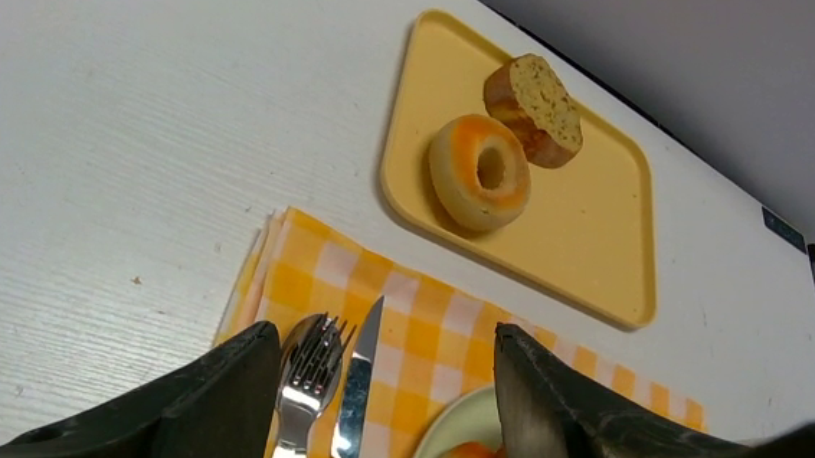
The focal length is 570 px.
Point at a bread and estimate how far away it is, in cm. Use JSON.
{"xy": [526, 97], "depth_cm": 50.6}
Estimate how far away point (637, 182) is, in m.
0.608
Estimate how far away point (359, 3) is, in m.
0.470
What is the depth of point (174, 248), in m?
0.326
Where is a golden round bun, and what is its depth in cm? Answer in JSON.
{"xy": [478, 166], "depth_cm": 44.0}
